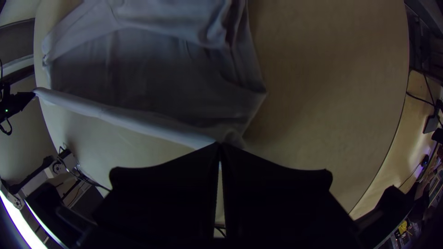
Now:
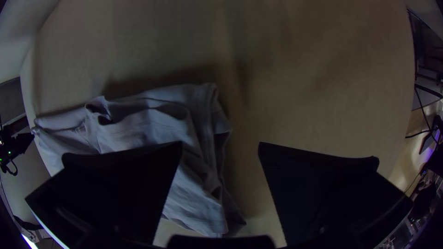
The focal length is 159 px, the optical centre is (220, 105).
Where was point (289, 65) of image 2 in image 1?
out of view
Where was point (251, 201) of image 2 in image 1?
[274, 53]
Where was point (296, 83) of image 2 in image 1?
out of view
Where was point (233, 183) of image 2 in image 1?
[256, 22]
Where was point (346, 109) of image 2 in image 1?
out of view
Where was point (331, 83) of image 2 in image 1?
out of view
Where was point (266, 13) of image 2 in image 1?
out of view
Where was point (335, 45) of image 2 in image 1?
out of view
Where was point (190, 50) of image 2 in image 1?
out of view
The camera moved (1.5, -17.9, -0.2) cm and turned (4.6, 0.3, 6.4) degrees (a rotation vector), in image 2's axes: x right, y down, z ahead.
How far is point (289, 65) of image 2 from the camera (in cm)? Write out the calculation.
Match in image 1: out of view, so can't triangulate
Depth ≈ 12.7 cm
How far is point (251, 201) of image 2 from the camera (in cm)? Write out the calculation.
Match in image 1: (274, 53)
Lens distortion: too large to triangulate
Depth ≈ 17.8 cm
